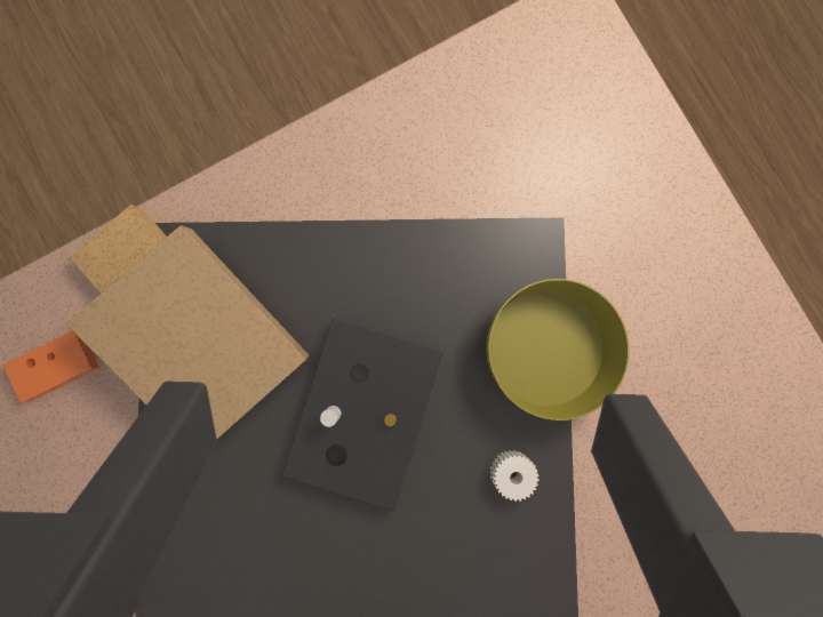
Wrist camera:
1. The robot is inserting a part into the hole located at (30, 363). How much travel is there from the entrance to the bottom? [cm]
0.6 cm
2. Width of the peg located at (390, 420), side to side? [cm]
0.9 cm
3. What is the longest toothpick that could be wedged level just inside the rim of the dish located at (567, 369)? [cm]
10.5 cm
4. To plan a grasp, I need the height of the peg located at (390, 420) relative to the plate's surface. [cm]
0.7 cm
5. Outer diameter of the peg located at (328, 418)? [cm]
1.3 cm
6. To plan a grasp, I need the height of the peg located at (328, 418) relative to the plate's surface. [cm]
2.5 cm
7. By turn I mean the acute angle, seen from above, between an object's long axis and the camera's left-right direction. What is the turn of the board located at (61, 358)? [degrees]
27 deg
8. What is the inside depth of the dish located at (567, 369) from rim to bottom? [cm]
3.7 cm
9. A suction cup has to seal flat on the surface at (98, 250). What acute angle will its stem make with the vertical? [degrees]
0 deg
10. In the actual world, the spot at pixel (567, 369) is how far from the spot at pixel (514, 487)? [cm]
10.5 cm
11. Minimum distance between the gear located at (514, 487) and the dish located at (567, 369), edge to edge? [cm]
3.7 cm
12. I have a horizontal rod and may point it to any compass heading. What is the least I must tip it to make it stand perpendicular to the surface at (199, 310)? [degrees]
81 deg
